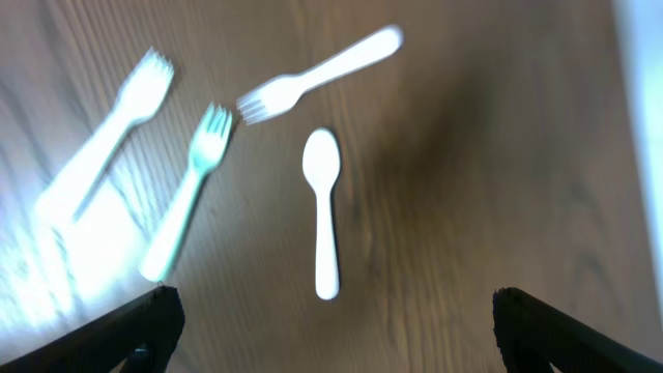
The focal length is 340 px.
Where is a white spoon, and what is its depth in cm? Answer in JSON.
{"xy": [321, 164], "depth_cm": 30.9}
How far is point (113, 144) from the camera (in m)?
0.28
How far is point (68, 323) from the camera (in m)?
0.29
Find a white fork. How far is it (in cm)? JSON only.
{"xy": [270, 99], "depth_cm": 29.6}
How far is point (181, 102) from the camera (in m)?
0.28
